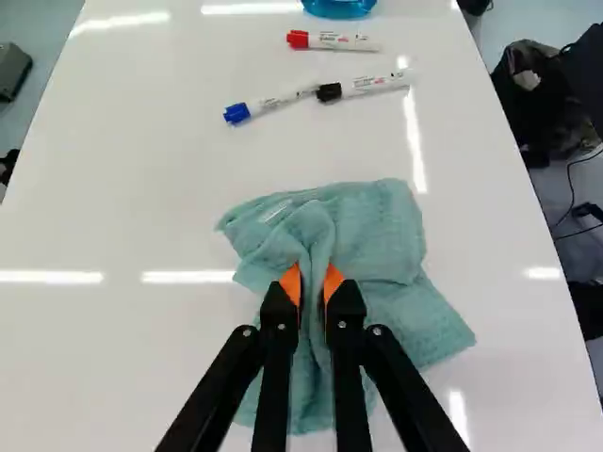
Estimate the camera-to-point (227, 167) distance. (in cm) 25.4 cm
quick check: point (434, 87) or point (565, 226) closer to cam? Point (434, 87)
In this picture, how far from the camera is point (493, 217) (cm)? 23.2 cm
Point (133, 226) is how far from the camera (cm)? 23.6 cm
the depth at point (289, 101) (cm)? 28.0 cm
